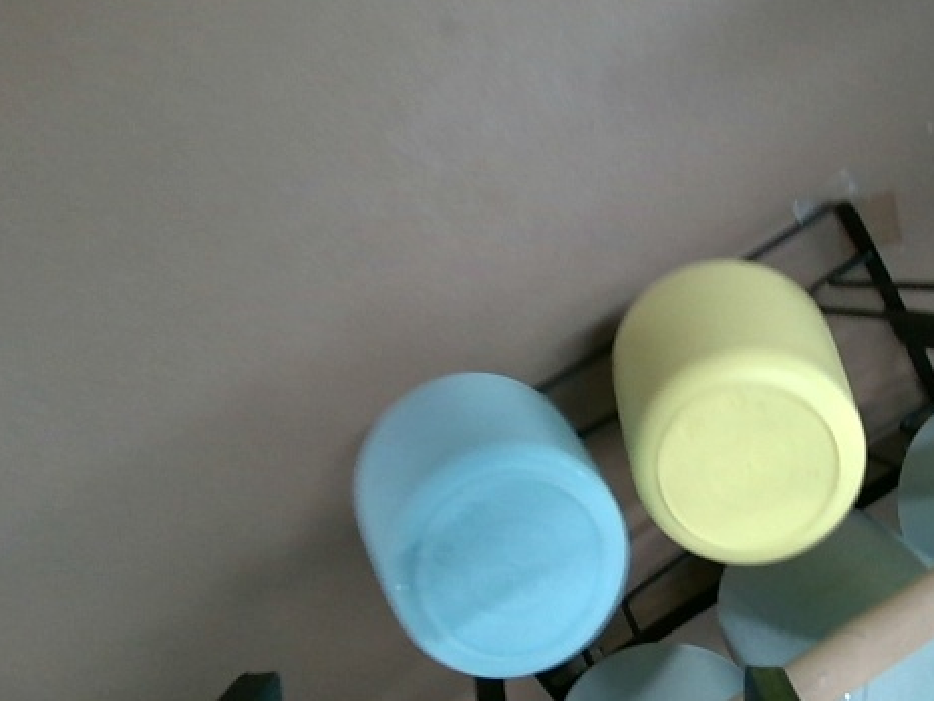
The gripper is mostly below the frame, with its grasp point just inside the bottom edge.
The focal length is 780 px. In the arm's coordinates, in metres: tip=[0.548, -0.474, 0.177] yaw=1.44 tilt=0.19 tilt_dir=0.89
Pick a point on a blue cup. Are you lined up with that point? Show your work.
Blue cup: at (490, 526)
Spot straight below the gripper: (506, 630)
Offset right in the image ≈ -0.002 m
Offset up in the image ≈ 0.026 m
Image right, in the arm's axes = (cos(yaw), sin(yaw)) = (cos(1.44), sin(1.44)) = (0.130, 0.991)
Image up, in the arm's axes = (-sin(yaw), cos(yaw)) = (-0.991, 0.130)
Move = offset right × image right + offset up × image up = -0.002 × (0.130, 0.991) + 0.026 × (-0.991, 0.130) = (-0.026, 0.001) m
Target = tip + move = (0.548, -0.474) + (-0.026, 0.001) = (0.522, -0.473) m
Distance to move = √((-0.026)² + 0.001²) = 0.026 m
Lined up (within 0.02 m)? 0.026 ≥ 0.02, so no
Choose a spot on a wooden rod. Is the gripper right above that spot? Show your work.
Wooden rod: at (882, 633)
Spot straight below the gripper: (506, 630)
Offset right in the image ≈ 0.089 m
Offset up in the image ≈ -0.001 m
Image right, in the arm's axes = (cos(yaw), sin(yaw)) = (cos(1.44), sin(1.44)) = (0.130, 0.991)
Image up, in the arm's axes = (-sin(yaw), cos(yaw)) = (-0.991, 0.130)
Move = offset right × image right + offset up × image up = 0.089 × (0.130, 0.991) + (-0.001) × (-0.991, 0.130) = (0.013, 0.088) m
Target = tip + move = (0.548, -0.474) + (0.013, 0.088) = (0.561, -0.386) m
Distance to move = √(0.013² + 0.088²) = 0.089 m
Lined up (within 0.02 m)? 0.089 ≥ 0.02, so no
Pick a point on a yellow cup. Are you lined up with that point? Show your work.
Yellow cup: at (741, 411)
Spot straight below the gripper: (506, 630)
Offset right in the image ≈ 0.060 m
Offset up in the image ≈ 0.050 m
Image right, in the arm's axes = (cos(yaw), sin(yaw)) = (cos(1.44), sin(1.44)) = (0.130, 0.991)
Image up, in the arm's axes = (-sin(yaw), cos(yaw)) = (-0.991, 0.130)
Move = offset right × image right + offset up × image up = 0.060 × (0.130, 0.991) + 0.050 × (-0.991, 0.130) = (-0.042, 0.066) m
Target = tip + move = (0.548, -0.474) + (-0.042, 0.066) = (0.506, -0.408) m
Distance to move = √((-0.042)² + 0.066²) = 0.078 m
Lined up (within 0.02 m)? 0.078 ≥ 0.02, so no
